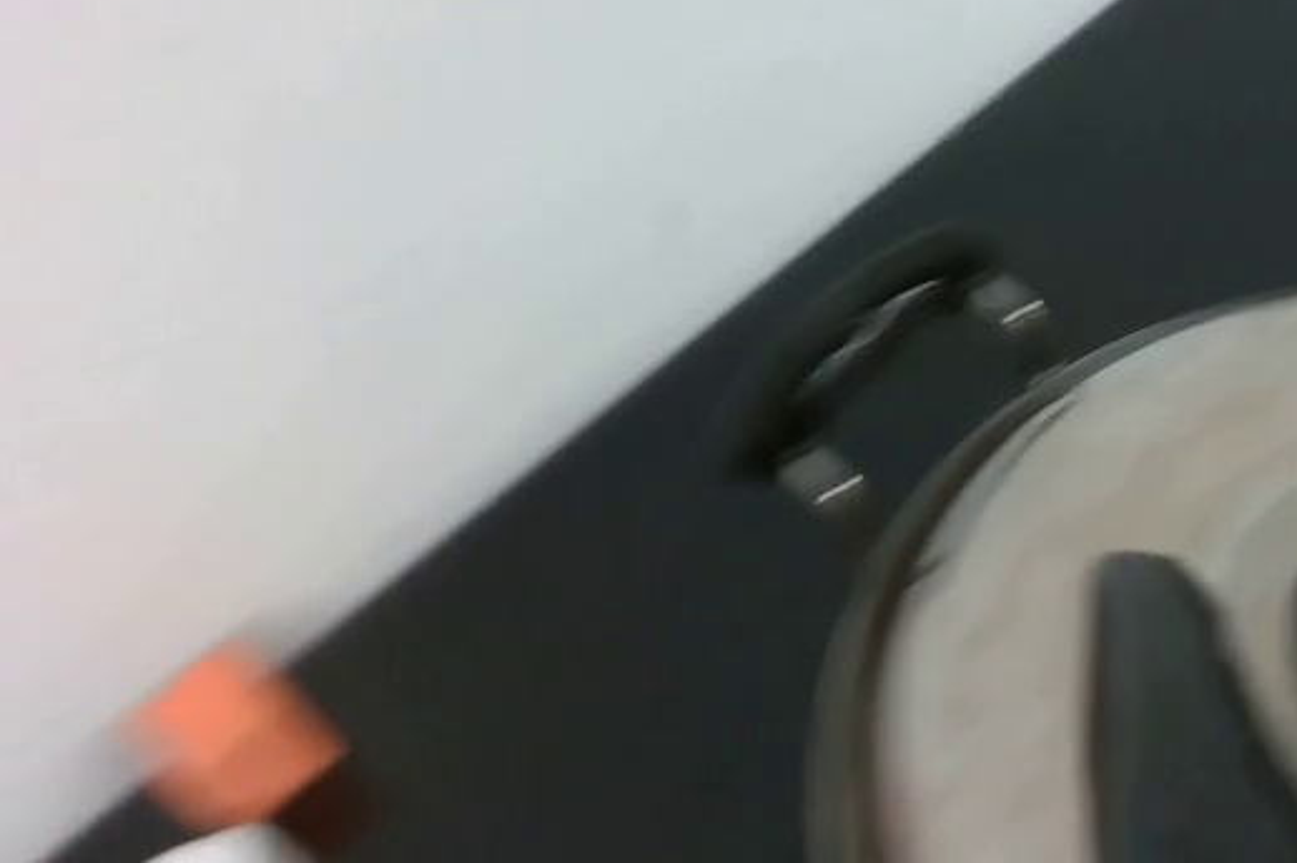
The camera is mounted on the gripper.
the orange block width estimate (metres) ... 0.056
depth to the orange block (metres) ... 0.487
